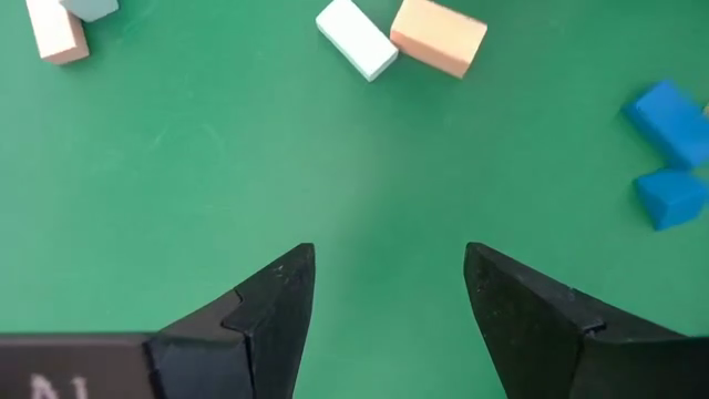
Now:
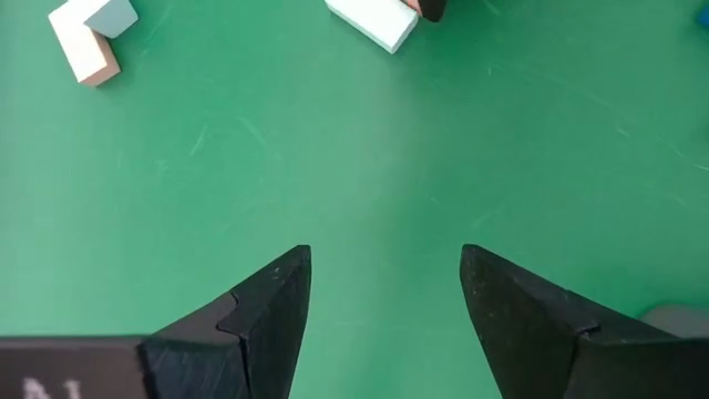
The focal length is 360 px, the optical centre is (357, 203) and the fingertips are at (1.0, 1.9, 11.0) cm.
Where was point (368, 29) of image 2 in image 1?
[351, 55]
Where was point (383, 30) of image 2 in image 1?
[364, 59]
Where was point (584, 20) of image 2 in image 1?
[537, 86]
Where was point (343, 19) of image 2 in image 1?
[331, 42]
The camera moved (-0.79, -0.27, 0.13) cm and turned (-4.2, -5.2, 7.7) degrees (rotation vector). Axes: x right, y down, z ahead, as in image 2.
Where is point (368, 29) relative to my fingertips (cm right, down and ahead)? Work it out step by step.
Match in image 1: (351, 55)
Lens distortion: small
Without the rotation = (351, 55) rotated by (4.2, 5.2, -7.7) degrees = (362, 23)
Shift in x = 362 - 368 = -6 px, too small to triangulate
Estimated depth ≈ 25.3 cm
Right of the camera = (x - centre x) * depth / focal length = (368 - 357) * 25.3 / 360 = 0.8 cm
Down from the camera = (y - centre y) * depth / focal length = (29 - 203) * 25.3 / 360 = -12.2 cm
Offset = (right, down, depth) - fingertips = (0.8, -12.2, 25.3) - (1.0, 1.9, 11.0) = (-0.2, -14.1, 14.3) cm
Between the fingers? no
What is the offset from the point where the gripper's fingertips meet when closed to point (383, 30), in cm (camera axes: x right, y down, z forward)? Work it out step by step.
Match in image 1: (364, 59)
Lens distortion: small, but there's too little parallax to triangulate reliably
Estimated depth ≈ 25.0 cm
Right of the camera = (x - centre x) * depth / focal length = (383 - 357) * 25.0 / 360 = 1.8 cm
Down from the camera = (y - centre y) * depth / focal length = (30 - 203) * 25.0 / 360 = -12.0 cm
Offset = (right, down, depth) - fingertips = (1.8, -12.0, 25.0) - (1.0, 1.9, 11.0) = (0.8, -13.9, 14.0) cm
Between the fingers? no
